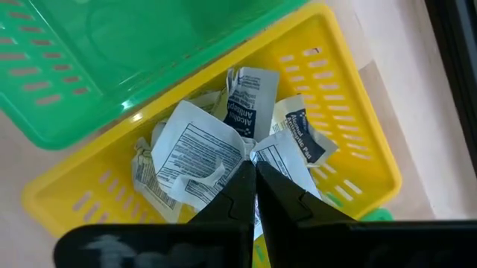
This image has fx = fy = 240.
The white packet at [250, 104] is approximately 2.4 centimeters in width.
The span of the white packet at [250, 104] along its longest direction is 3.7 centimeters.
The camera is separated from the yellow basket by 12.4 centimeters.
